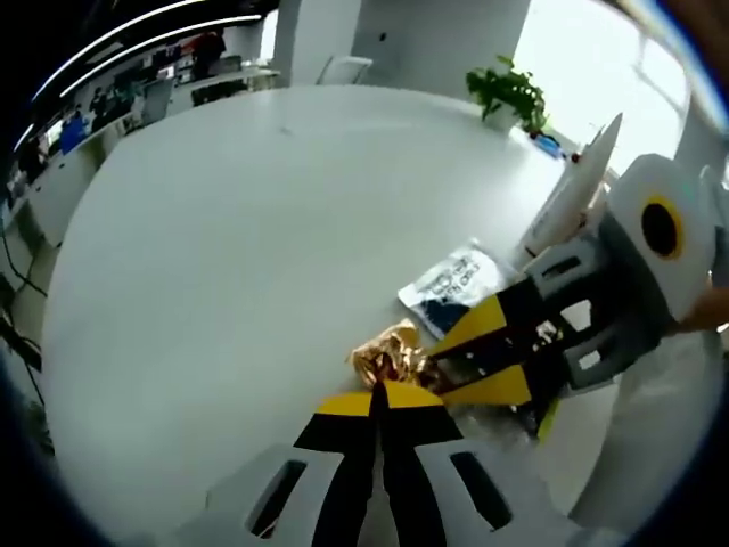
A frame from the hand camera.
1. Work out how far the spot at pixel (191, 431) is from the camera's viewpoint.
8.7 cm
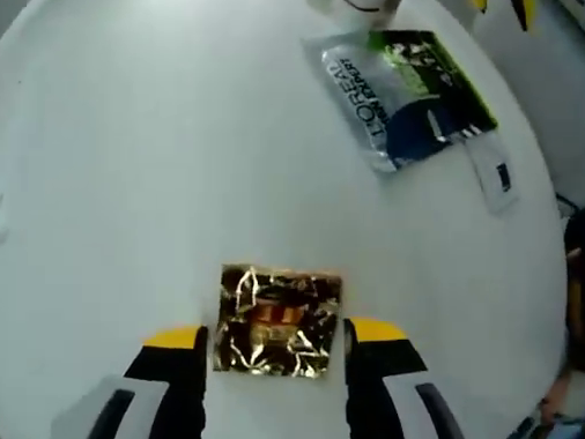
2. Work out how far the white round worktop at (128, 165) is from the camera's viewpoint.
12.9 cm
